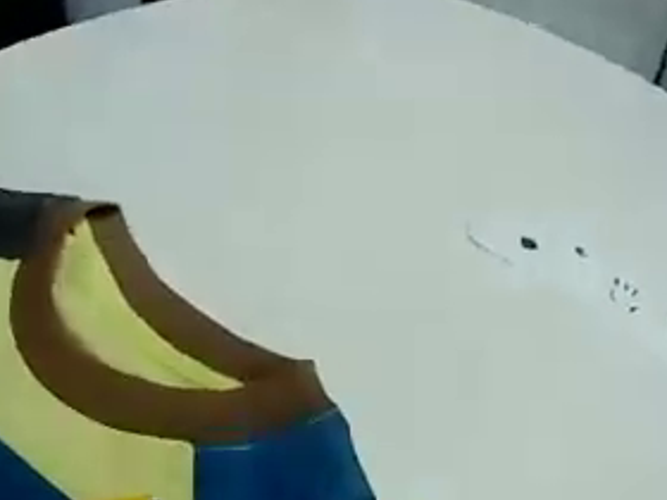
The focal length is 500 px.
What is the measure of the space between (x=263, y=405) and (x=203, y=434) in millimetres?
22

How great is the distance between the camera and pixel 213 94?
33.2cm

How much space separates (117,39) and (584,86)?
494 mm

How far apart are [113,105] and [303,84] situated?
0.140 metres

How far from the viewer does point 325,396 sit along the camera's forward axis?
161 mm

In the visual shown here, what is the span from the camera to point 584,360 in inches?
7.79

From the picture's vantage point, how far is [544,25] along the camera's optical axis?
206.9 centimetres

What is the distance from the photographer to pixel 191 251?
0.210 metres

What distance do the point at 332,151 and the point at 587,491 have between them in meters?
0.221

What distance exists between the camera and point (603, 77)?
22.28 inches

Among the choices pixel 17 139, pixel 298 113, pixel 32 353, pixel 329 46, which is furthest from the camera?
pixel 329 46

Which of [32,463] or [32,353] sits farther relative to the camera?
[32,353]

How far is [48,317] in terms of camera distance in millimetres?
163

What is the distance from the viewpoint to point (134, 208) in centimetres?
22.7

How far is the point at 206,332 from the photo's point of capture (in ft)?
0.577

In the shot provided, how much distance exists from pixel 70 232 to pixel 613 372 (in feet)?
0.809

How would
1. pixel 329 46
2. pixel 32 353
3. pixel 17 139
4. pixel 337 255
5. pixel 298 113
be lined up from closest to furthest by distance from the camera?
pixel 32 353
pixel 337 255
pixel 17 139
pixel 298 113
pixel 329 46

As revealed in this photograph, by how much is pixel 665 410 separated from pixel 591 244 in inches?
4.32

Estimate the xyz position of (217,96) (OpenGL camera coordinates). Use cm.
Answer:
(-7.7, 10.7, -33.0)

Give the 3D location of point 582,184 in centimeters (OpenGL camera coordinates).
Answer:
(17.3, 4.6, -31.6)

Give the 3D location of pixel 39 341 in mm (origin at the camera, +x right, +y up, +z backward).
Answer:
(-104, -32, -155)

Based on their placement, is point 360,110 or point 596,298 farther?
point 360,110
